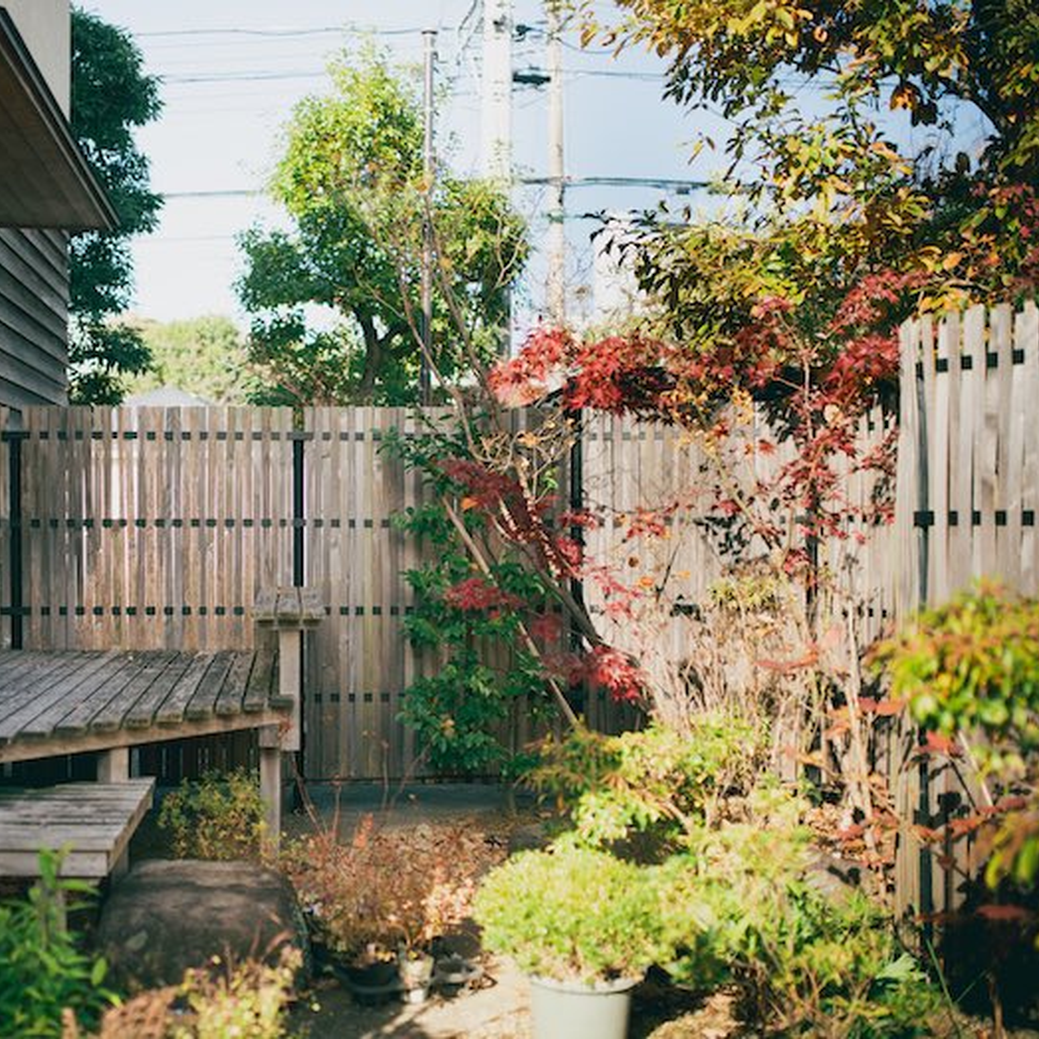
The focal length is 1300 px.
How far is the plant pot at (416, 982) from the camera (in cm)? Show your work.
Endpoints: (419, 954), (419, 1003)
Real span: about 16.3 cm
Span in the image = 1003 - 954 = 49 px
Distance = focal length * real span / span in the image = 1300 * 16.3 / 49 = 432.4 cm
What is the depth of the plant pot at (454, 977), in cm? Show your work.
Endpoints: (432, 974), (484, 974)
Real span: about 17.3 cm
Span in the image = 484 - 432 = 52 px
Distance = focal length * real span / span in the image = 1300 * 17.3 / 52 = 432.5 cm
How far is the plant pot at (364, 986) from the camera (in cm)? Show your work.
Endpoints: (336, 979), (401, 980)
Real span: about 21.2 cm
Span in the image = sqrt((401 - 336)^2 + (980 - 979)^2) = 65 px
Distance = focal length * real span / span in the image = 1300 * 21.2 / 65 = 424.0 cm
